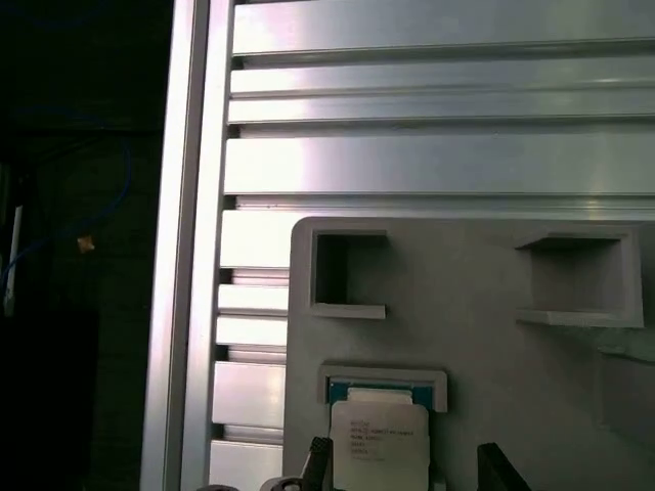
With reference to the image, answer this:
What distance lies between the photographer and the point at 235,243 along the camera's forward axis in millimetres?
211

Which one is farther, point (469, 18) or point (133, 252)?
point (133, 252)

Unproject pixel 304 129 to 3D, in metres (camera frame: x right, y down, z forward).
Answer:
(-0.012, -0.064, 0.213)

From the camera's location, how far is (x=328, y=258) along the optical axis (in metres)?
0.197

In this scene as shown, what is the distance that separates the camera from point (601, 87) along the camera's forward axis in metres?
0.204

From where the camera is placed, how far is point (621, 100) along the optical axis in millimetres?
204

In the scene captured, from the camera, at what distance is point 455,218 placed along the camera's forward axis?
20.1cm

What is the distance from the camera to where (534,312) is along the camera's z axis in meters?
0.191

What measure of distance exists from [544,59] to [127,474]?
132.8 centimetres

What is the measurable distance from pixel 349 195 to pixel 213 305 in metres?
0.090

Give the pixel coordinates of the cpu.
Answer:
[378, 445]

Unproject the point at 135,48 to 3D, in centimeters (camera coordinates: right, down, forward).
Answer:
(-56.9, -60.1, 118.8)

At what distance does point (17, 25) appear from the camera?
123.4cm

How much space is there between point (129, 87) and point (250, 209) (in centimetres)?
120.5

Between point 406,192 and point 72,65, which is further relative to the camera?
point 72,65

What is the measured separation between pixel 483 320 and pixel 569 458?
7.9cm

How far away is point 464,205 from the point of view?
0.205 meters
